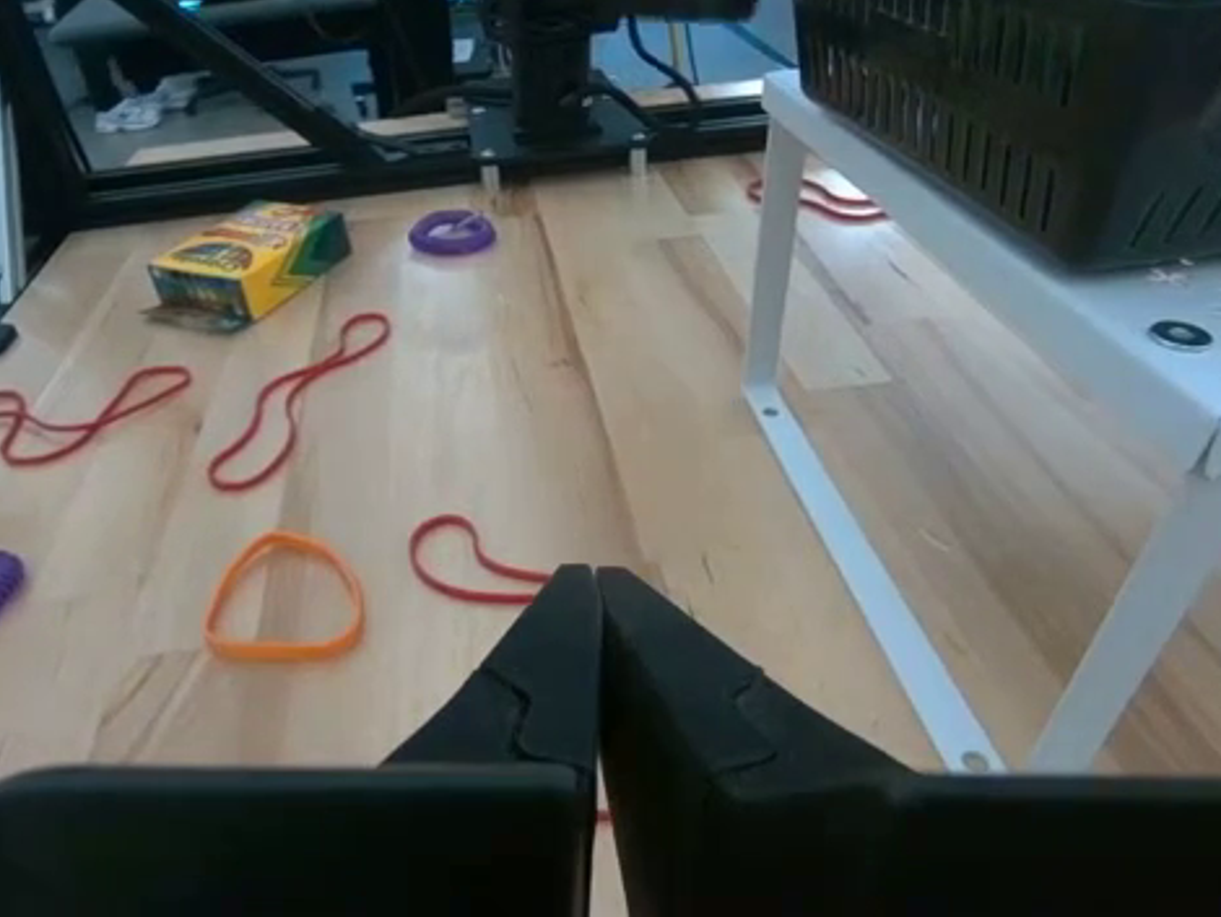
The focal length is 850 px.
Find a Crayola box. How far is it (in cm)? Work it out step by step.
Location: (248, 263)
Opposite edges: (158, 316), (338, 214)
Span in the image = sqrt((338 - 158)**2 + (316 - 214)**2) = 207 px
Physical span ~ 12.3 cm
Distance from the camera = focal length * physical span / span in the image = 850 * 12.3 / 207 = 50.5 cm
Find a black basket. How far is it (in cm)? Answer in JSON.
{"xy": [1136, 113], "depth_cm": 13.9}
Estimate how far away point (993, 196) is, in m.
0.18
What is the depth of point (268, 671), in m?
0.28
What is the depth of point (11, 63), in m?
0.54
